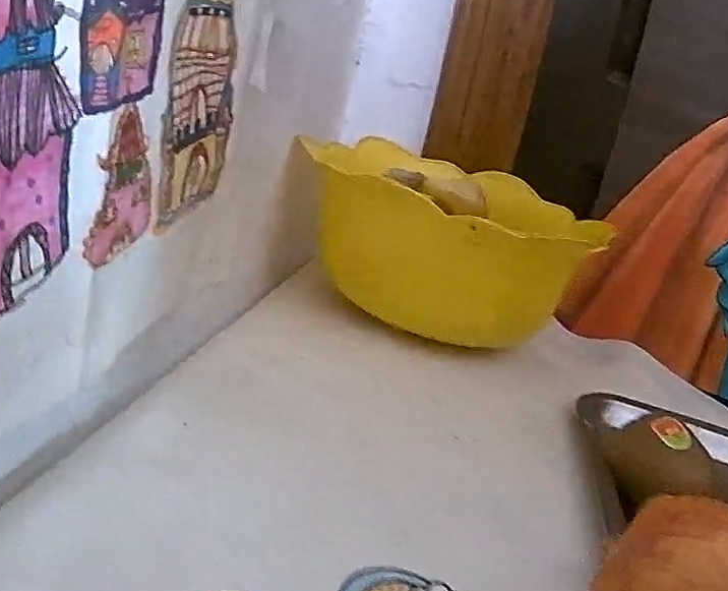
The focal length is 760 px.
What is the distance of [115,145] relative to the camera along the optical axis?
247 millimetres

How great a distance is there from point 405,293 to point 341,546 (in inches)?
8.54

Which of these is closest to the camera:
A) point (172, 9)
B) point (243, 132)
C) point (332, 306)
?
point (172, 9)

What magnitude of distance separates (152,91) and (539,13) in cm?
41.2

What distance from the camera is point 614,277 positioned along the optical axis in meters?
0.86

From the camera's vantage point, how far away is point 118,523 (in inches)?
9.72

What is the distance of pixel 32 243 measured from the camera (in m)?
0.22

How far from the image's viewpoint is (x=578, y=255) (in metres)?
0.46

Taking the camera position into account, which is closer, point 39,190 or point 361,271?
point 39,190

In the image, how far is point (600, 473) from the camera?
1.216ft

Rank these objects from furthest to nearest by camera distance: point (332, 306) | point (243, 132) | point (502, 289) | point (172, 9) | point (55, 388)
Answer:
point (332, 306)
point (502, 289)
point (243, 132)
point (172, 9)
point (55, 388)

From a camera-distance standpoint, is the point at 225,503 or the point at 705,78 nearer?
the point at 225,503

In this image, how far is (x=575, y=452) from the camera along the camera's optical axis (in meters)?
0.41

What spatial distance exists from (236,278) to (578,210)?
0.51 meters

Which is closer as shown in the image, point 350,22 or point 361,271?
point 361,271

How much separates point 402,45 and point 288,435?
390mm

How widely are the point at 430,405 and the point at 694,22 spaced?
0.62 m

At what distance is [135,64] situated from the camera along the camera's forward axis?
0.25 metres

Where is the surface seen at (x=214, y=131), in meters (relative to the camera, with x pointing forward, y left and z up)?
(0.346, 0.067, 0.078)

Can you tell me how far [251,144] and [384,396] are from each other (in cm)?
15.5

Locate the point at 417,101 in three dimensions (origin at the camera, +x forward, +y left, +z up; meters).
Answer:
(0.621, -0.048, 0.164)

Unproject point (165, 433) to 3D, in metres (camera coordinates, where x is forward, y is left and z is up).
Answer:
(0.311, 0.085, -0.059)

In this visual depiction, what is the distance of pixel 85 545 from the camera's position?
9.07 inches
